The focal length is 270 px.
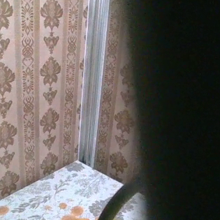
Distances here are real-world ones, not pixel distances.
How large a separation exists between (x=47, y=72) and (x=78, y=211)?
347 millimetres

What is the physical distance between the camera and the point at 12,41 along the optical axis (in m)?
0.571

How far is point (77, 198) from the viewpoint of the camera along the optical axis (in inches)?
26.56

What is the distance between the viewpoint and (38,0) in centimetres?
59.5

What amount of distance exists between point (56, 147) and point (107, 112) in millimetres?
181

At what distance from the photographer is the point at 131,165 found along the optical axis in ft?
2.635

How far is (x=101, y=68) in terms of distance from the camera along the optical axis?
786 millimetres

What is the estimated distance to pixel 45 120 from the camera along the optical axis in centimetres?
71.3

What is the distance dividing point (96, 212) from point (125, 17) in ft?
1.605

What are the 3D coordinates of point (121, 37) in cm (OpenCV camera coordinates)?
(2.8, -18.8, 73.1)

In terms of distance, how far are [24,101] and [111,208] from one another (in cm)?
60.0

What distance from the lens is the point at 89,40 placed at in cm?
75.4

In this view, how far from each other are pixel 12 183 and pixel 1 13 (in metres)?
0.408

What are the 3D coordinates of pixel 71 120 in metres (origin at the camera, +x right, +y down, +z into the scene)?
(-0.115, 0.032, 0.804)

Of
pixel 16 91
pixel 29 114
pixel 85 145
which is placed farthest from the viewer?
pixel 85 145

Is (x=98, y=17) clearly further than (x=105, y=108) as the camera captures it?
No

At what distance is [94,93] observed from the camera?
2.638 ft

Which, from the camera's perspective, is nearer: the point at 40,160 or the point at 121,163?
the point at 40,160

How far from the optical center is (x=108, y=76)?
783 millimetres

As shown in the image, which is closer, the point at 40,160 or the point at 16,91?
the point at 16,91

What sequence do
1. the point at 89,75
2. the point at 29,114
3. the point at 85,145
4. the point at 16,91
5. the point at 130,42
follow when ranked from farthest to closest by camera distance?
the point at 85,145 → the point at 89,75 → the point at 130,42 → the point at 29,114 → the point at 16,91

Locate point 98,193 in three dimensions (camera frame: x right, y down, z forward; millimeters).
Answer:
(-32, 220, 707)

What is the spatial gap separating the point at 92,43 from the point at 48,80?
164 mm
